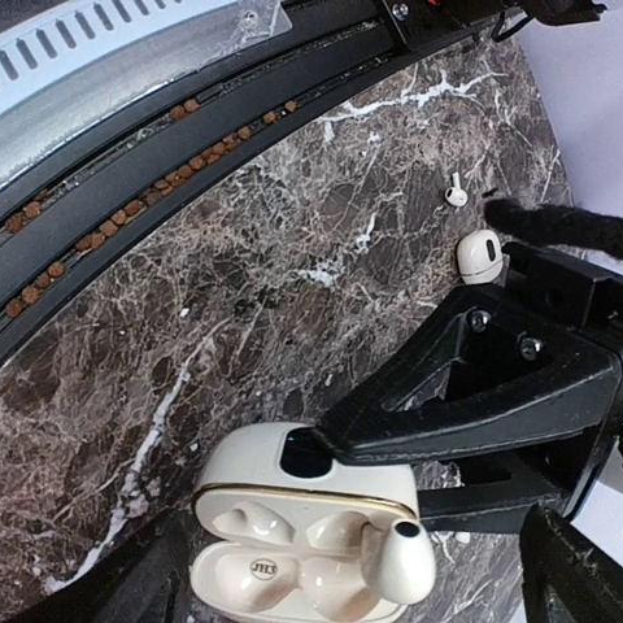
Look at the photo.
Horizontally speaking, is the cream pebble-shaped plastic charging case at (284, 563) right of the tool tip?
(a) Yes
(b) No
b

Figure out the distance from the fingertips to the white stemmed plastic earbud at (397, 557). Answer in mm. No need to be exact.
16 millimeters.

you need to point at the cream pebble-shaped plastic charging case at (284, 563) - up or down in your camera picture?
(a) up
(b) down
b

